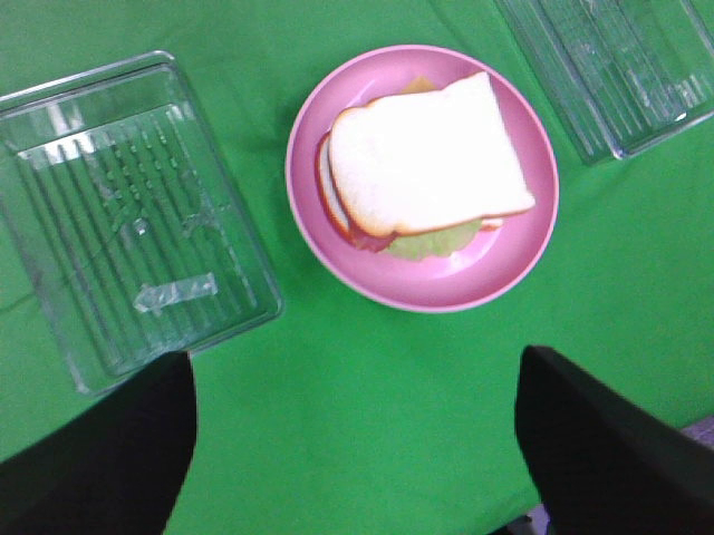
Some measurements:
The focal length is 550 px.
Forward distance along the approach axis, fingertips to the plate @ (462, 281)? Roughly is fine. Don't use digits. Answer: two hundred eighty millimetres
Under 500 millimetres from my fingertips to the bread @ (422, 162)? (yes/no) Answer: yes
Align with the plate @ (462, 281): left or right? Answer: right
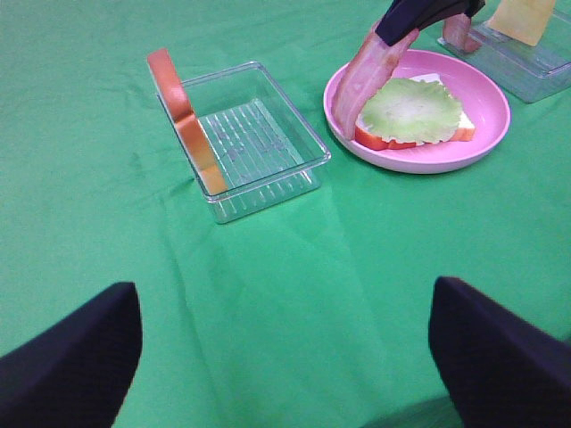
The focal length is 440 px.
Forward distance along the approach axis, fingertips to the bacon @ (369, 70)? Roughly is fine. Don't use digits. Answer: three hundred fifty millimetres
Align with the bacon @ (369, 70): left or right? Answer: right
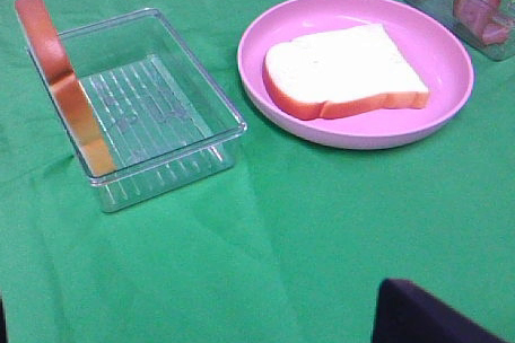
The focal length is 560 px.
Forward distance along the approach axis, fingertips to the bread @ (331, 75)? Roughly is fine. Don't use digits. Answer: four hundred six millimetres
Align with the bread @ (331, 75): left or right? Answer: right
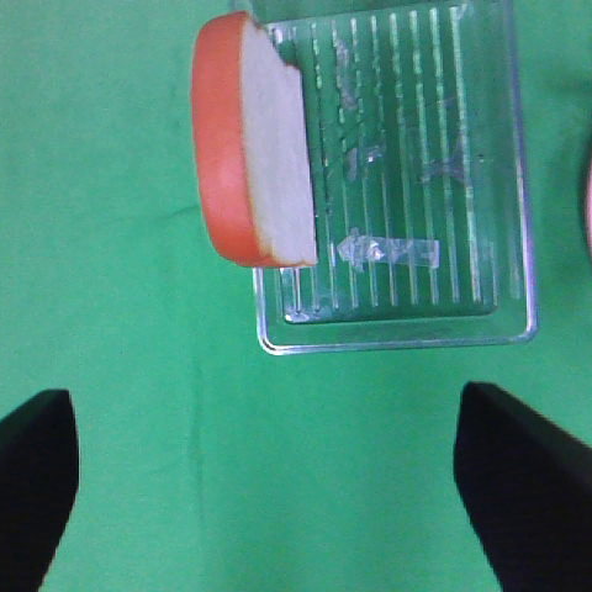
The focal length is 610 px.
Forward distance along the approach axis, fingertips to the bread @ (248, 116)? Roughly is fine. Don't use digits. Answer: one hundred twenty-three millimetres
